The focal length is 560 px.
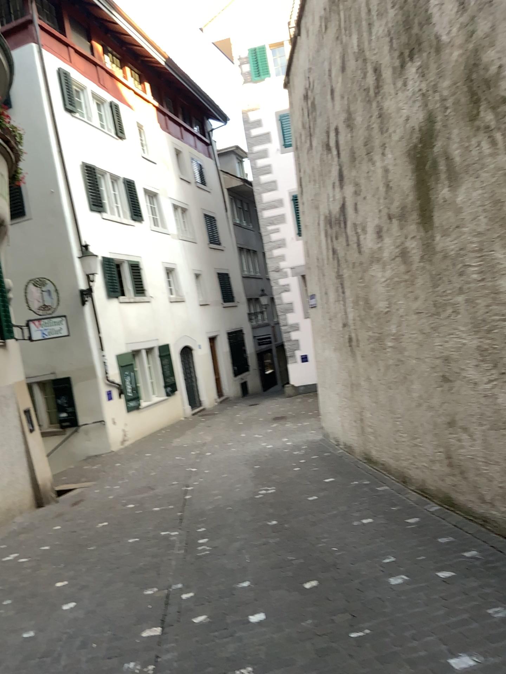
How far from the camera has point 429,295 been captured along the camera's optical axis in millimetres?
4234

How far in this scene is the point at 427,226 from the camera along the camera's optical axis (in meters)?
4.10

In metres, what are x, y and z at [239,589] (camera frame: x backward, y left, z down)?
(-3.74, 0.08, 1.73)

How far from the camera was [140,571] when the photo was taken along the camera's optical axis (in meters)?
4.55

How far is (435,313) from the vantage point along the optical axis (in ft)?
13.7

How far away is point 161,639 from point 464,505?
2.27 meters

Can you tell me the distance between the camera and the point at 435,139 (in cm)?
377

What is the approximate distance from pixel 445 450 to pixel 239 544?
1.87 m

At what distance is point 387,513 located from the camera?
4766 millimetres

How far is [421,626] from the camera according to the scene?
272cm

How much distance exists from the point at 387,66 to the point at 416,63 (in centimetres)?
73

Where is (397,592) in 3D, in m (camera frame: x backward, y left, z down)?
(-3.17, -0.83, 1.49)

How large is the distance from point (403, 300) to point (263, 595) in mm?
2641

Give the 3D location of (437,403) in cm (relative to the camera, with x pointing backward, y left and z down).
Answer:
(-430, -142, 56)

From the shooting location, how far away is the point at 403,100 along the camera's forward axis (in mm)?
4336

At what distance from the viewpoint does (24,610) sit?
403cm
